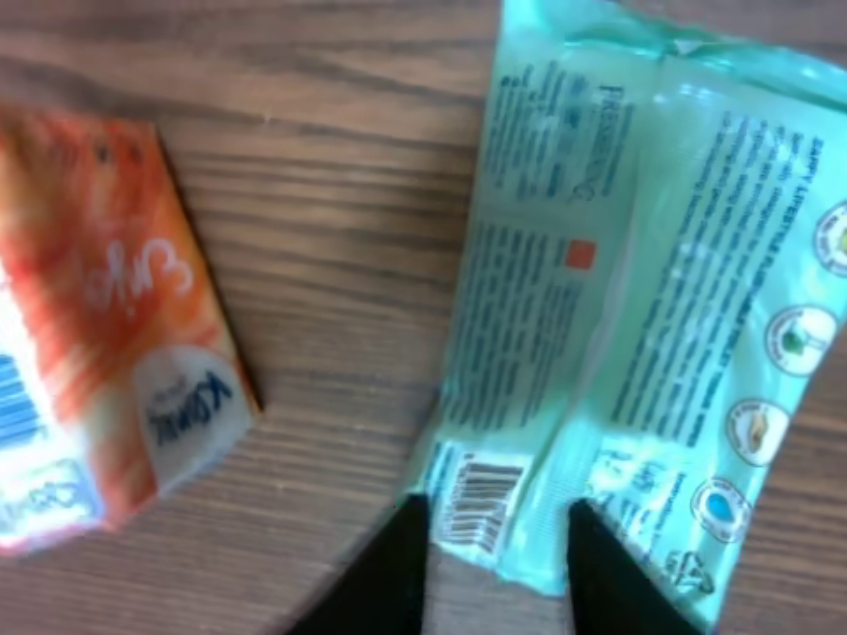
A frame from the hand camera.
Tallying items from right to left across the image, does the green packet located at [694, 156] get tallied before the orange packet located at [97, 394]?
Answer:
yes
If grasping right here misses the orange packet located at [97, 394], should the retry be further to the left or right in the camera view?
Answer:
left
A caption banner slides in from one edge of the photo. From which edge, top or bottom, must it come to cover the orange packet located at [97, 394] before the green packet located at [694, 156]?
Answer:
bottom
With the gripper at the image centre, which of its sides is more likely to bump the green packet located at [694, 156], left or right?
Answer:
right
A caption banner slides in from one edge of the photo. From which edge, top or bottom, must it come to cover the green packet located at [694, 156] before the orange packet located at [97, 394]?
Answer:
top
